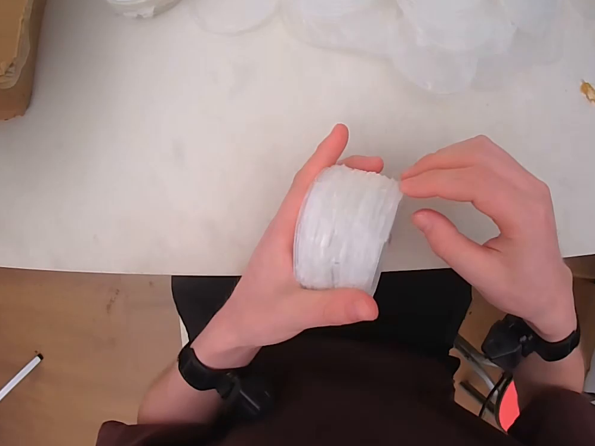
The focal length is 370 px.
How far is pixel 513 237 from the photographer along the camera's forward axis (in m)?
0.19

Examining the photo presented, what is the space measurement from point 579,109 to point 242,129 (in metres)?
0.39

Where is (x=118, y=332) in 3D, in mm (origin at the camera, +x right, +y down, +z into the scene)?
(-603, 366, 1088)

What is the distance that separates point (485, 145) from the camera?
0.714ft

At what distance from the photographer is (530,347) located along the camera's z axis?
0.27m

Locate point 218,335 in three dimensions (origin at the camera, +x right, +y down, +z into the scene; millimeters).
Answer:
(-64, 91, 283)

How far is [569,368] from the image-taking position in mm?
291

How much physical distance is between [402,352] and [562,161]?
1.037 feet

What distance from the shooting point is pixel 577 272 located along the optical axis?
935 millimetres

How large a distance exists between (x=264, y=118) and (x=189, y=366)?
0.759 feet

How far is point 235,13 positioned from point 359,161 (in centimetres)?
18.0

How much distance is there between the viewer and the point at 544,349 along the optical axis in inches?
10.22

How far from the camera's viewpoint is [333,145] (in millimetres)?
244

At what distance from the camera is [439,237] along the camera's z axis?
0.22 metres

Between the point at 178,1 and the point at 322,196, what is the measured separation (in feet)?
0.78

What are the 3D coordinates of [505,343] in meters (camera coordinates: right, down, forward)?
(0.175, 0.104, 0.263)

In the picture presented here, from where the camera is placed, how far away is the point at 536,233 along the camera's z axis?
18.6 cm
